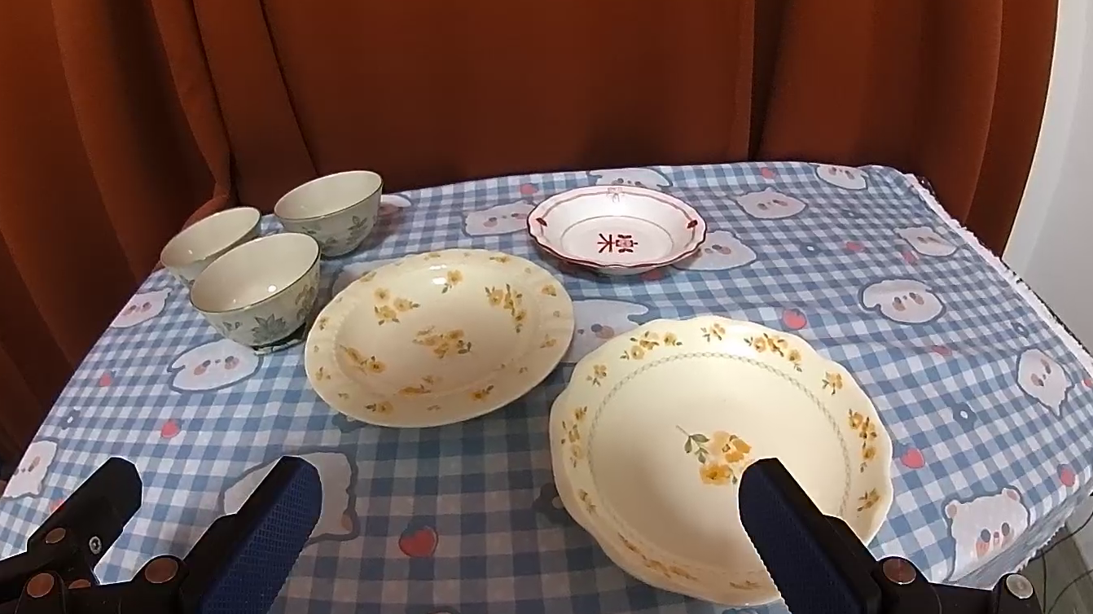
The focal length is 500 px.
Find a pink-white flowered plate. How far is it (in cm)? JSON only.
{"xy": [612, 229], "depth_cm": 52.1}
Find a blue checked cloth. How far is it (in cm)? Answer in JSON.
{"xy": [445, 600], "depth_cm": 23.6}
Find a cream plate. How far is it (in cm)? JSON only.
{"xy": [662, 416], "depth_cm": 31.9}
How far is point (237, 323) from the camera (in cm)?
34.6
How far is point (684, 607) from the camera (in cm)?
22.2
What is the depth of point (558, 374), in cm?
36.8
